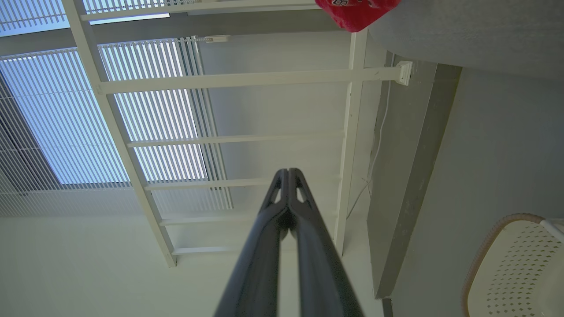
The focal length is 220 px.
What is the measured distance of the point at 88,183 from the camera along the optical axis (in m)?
1.125

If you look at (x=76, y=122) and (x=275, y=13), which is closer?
(x=275, y=13)

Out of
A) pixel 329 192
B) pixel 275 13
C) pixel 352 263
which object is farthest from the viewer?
pixel 352 263

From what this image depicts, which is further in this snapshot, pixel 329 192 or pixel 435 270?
pixel 329 192

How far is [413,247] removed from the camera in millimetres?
781

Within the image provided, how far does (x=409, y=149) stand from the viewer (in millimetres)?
699

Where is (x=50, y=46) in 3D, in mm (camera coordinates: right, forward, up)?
(-911, 791, 440)

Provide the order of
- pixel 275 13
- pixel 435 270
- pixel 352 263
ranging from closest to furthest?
pixel 435 270
pixel 275 13
pixel 352 263

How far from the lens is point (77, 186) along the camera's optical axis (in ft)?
3.687

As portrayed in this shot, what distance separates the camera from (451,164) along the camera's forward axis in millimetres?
580

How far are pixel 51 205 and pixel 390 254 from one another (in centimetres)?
182.2

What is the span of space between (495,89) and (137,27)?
3.553 ft

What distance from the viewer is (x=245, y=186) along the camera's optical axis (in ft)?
3.730

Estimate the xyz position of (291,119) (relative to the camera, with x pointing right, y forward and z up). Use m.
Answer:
(0.046, 1.041, 0.183)

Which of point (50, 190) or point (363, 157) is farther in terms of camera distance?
point (50, 190)

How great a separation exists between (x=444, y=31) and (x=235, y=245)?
1.125 meters

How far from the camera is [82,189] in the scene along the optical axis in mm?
1130

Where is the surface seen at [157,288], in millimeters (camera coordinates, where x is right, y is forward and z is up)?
(-615, 1041, -650)

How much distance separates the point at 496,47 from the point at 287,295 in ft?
3.833

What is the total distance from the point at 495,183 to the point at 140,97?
111.1 cm

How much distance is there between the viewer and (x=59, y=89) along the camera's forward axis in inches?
35.27

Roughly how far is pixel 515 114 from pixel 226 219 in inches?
38.73

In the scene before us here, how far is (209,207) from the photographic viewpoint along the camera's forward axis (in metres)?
1.114
